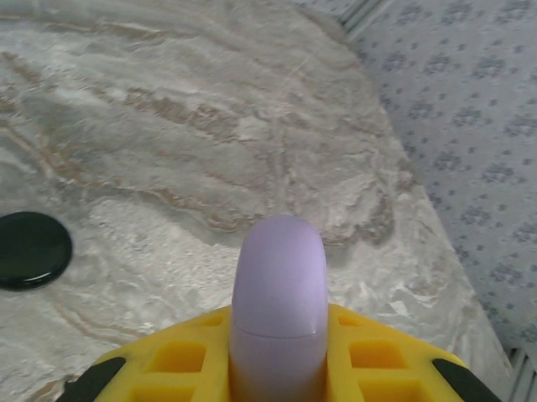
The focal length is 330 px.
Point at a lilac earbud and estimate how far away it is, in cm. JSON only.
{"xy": [278, 330], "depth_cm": 5.9}
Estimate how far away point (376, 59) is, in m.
0.703
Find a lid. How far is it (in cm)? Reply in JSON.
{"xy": [36, 244], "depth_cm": 19.9}
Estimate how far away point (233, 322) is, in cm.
6.4
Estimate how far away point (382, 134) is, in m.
0.581
